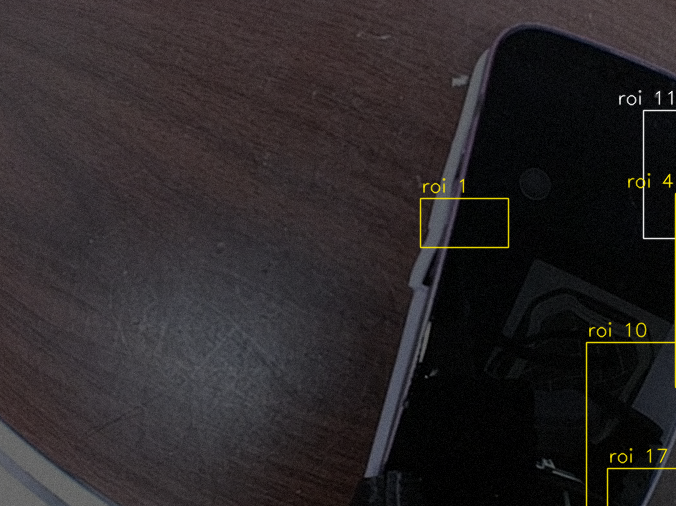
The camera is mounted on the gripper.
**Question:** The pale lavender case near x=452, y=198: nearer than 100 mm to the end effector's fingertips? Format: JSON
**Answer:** {"value": true}

